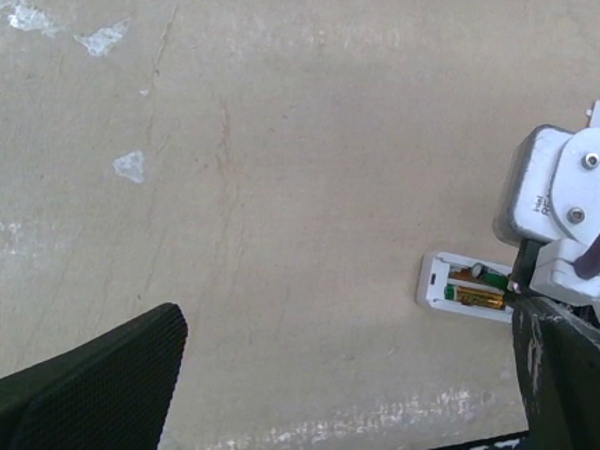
[request] Find how much deeper pixel 574,21 is than pixel 579,293 in this image.
[reply] 248 mm
[request] how far is pixel 203,296 from pixel 443,60 in real life
[reply] 214 mm
[request] 1000 mm: is pixel 443,60 farther than that from the camera?
[reply] no
[request] What's the camera depth reading for pixel 252,57?
[reply] 358 mm
[request] how far away is pixel 446,414 from pixel 574,21
[reply] 297 mm
[request] Estimate the distance from the camera to pixel 446,414.
[reply] 375 mm
[request] If I'm looking through this camera, how far away is pixel 203,296?
[reply] 344 mm
